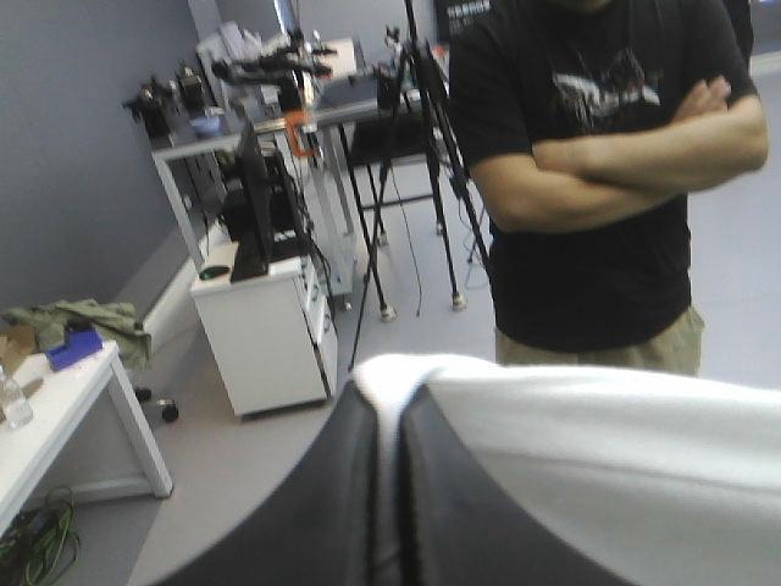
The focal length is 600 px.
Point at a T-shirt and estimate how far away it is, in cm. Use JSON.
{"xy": [541, 72], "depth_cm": 80.2}
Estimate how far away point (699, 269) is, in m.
2.60
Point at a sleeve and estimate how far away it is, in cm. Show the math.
Pixel: (486, 116)
Edge pixels: (466, 30), (496, 154)
Size in pixels = sqrt((496 - 466)^2 + (154 - 30)^2) = 128 px
Actual size ≈ 17.6 cm
Depth = focal length * actual size / size in pixels = 600 * 17.6 / 128 = 82.5 cm
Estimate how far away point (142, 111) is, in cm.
258.6
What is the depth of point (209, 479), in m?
2.21
